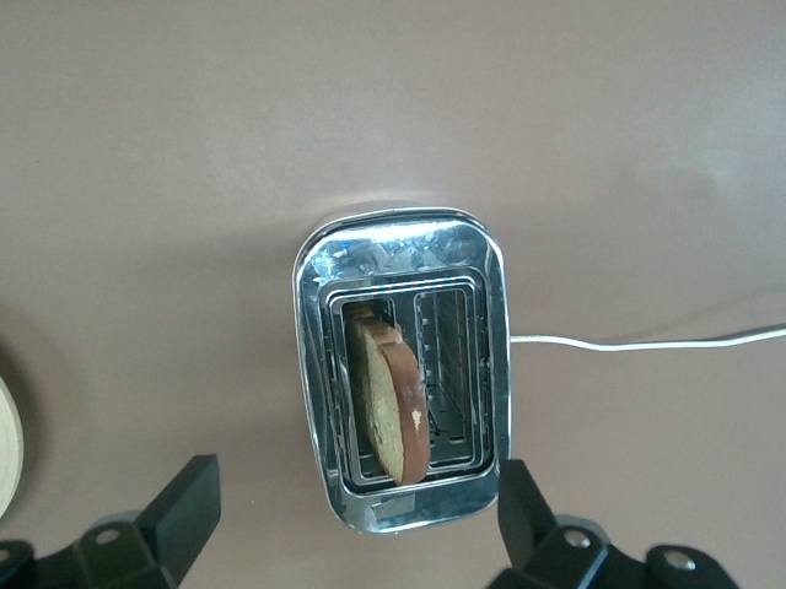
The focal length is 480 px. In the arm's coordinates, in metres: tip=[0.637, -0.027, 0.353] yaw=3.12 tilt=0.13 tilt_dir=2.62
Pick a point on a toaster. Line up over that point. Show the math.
Toaster: at (322, 369)
Spot straight below the gripper: (348, 331)
Error right in the picture ≈ -0.020 m
Error up in the picture ≈ -0.024 m
Picture right, in the arm's axes = (cos(yaw), sin(yaw)) = (cos(3.12), sin(3.12)) = (-1.000, 0.022)
Picture up, in the arm's axes = (-sin(yaw), cos(yaw)) = (-0.022, -1.000)
Move = error right × picture right + error up × picture up = -0.020 × (-1.000, 0.022) + (-0.024) × (-0.022, -1.000) = (0.021, 0.024) m
Target = tip + move = (0.637, -0.027) + (0.021, 0.024) = (0.658, -0.003) m
Distance to move = √(0.021² + 0.024²) = 0.032 m
Lined up already (within 0.02 m)? 0.032 ≥ 0.02, so no
